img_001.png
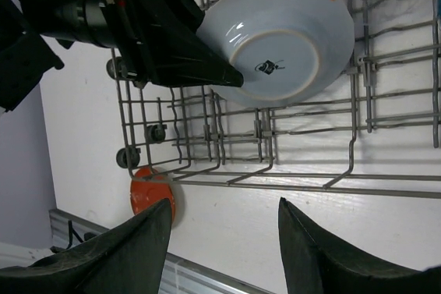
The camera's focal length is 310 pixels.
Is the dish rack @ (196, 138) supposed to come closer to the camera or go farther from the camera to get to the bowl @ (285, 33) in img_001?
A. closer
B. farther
A

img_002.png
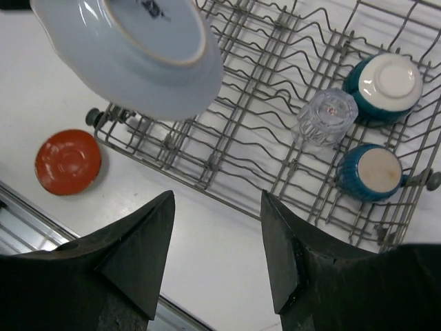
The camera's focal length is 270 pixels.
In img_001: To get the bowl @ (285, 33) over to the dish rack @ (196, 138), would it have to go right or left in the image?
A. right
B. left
B

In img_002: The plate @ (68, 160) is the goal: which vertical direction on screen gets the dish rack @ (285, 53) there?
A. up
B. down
B

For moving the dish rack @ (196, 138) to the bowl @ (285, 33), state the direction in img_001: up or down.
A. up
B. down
A

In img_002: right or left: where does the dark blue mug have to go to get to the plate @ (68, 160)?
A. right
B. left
B

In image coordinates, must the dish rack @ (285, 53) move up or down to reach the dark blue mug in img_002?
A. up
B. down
B

